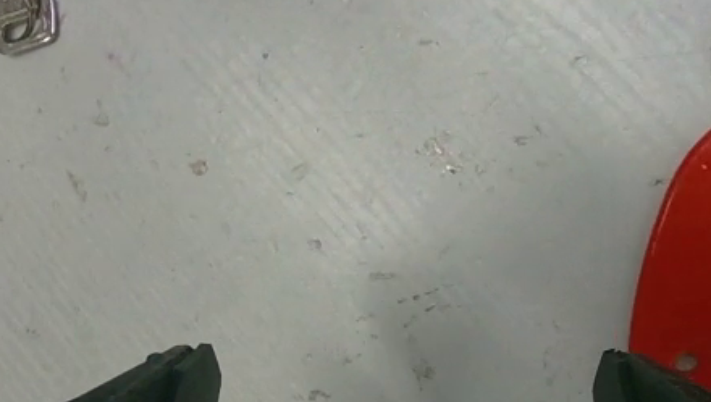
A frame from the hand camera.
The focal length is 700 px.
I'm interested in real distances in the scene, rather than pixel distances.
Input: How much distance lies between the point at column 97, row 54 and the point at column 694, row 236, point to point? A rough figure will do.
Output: About 0.18m
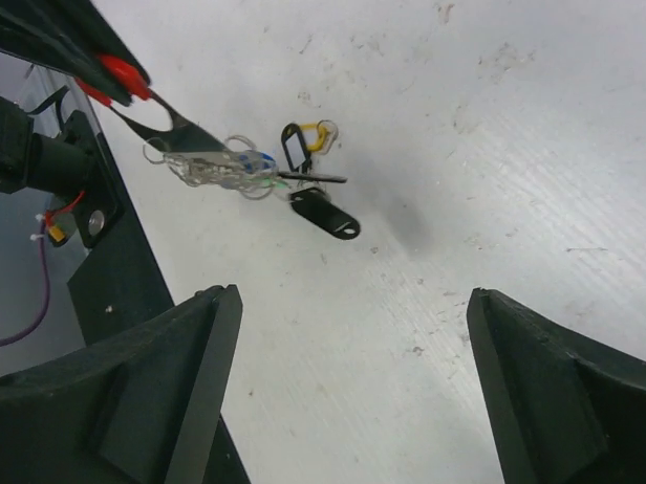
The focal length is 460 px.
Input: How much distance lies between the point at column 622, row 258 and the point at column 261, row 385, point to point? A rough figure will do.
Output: About 0.27m
